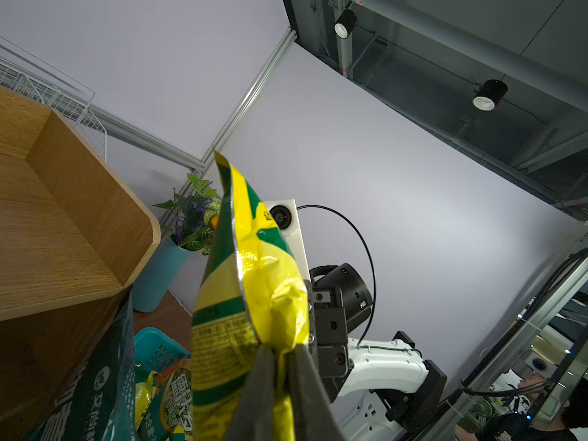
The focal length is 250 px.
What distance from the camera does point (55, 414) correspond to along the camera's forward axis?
0.723 ft

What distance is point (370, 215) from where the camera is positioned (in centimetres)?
81.2

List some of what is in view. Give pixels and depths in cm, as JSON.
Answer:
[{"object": "bag", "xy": [245, 305], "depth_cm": 7.9}]

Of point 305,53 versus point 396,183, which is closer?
point 396,183

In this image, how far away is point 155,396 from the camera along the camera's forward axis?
436mm

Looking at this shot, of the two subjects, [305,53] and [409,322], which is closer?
[409,322]

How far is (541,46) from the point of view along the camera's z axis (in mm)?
1826

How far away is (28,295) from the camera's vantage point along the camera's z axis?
0.615ft

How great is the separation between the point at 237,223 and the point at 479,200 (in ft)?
2.825

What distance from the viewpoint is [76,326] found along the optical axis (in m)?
0.276

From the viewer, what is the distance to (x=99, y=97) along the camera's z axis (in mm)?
512

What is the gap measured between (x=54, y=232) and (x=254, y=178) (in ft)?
2.213

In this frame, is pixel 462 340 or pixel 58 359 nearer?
pixel 58 359

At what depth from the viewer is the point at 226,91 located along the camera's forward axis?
816mm

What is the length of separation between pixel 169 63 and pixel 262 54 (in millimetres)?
371

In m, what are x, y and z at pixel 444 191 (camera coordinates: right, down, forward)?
(0.444, -0.081, 0.775)

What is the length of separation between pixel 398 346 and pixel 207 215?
48.3 cm

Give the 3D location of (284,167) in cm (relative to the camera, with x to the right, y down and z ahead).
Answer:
(-3.6, -18.0, 88.5)
